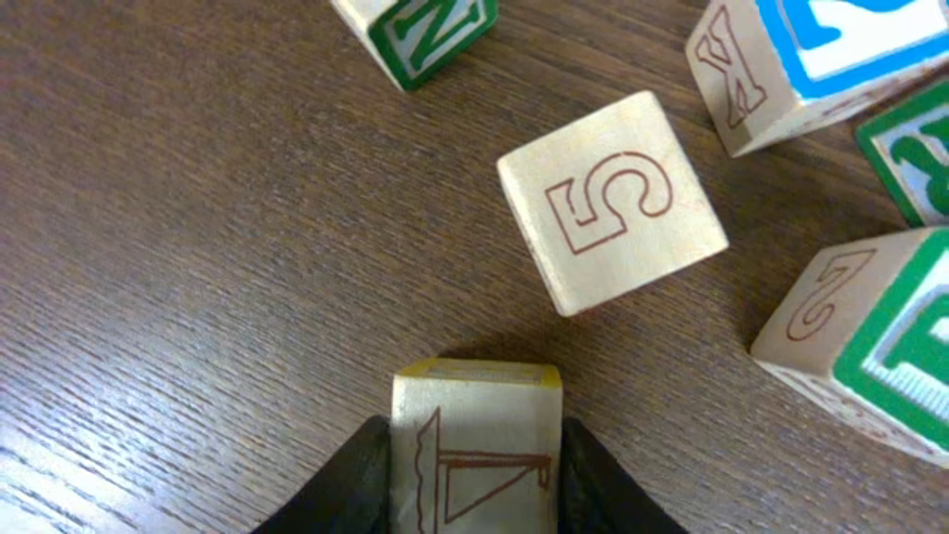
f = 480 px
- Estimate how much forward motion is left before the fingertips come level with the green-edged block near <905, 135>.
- Looks like 1.2 inches.
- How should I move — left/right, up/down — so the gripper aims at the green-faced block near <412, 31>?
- 0.5 inches to the left and 2.9 inches up in the end effector's frame.
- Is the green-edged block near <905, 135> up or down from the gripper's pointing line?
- In the gripper frame, the vertical direction toward the green-edged block near <905, 135> is up.
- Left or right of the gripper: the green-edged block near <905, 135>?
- Right, as far as I can tell.
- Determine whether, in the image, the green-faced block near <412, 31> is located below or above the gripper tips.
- The green-faced block near <412, 31> appears above the gripper tips in the image.
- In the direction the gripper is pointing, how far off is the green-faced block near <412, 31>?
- Roughly 1.6 inches.
